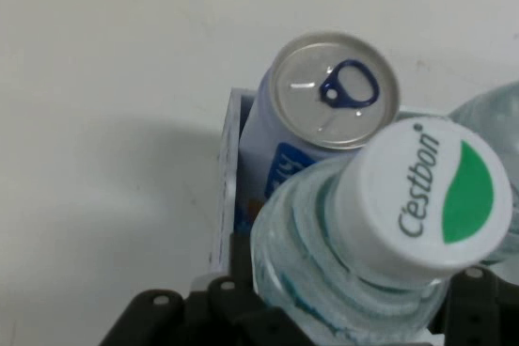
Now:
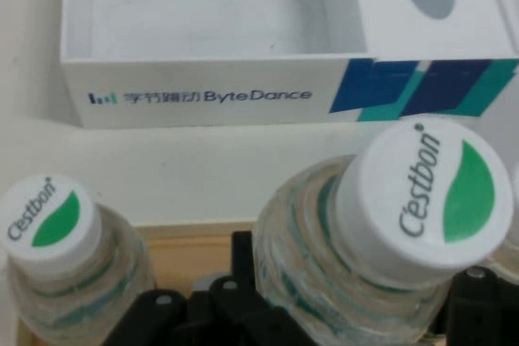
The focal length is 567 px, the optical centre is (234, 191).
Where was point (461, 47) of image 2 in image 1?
out of view
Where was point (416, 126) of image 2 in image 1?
moved
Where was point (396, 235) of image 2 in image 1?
moved
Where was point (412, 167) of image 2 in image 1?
moved
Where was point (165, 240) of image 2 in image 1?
out of view
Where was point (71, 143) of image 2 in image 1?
out of view
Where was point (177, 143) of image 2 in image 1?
out of view
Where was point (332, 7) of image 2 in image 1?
out of view
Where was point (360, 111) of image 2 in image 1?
out of view
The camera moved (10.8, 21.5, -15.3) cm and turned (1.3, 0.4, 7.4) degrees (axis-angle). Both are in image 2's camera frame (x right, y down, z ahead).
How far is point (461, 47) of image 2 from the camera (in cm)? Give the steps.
Same point in image 1: out of view, so can't triangulate
Estimated depth ≈ 37.4 cm
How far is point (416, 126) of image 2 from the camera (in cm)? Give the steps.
Same point in image 1: it moved, so can't triangulate
Estimated depth ≈ 12.2 cm
